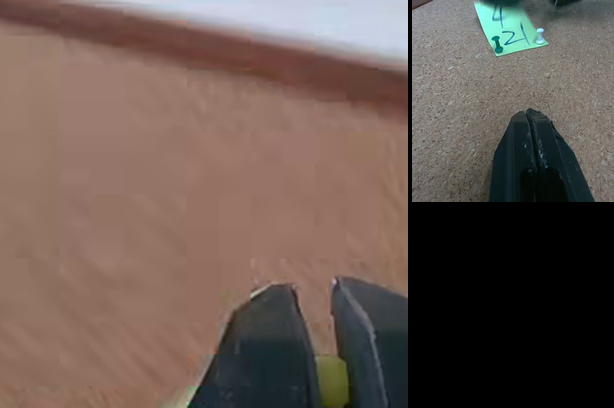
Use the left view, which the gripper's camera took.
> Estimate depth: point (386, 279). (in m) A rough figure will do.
0.15 m.
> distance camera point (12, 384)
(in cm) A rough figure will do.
15 cm.
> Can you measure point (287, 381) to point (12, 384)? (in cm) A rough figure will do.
9 cm.
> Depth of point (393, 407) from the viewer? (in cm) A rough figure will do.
7 cm.
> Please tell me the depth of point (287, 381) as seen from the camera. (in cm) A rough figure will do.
7 cm.
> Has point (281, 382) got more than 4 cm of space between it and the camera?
Yes.
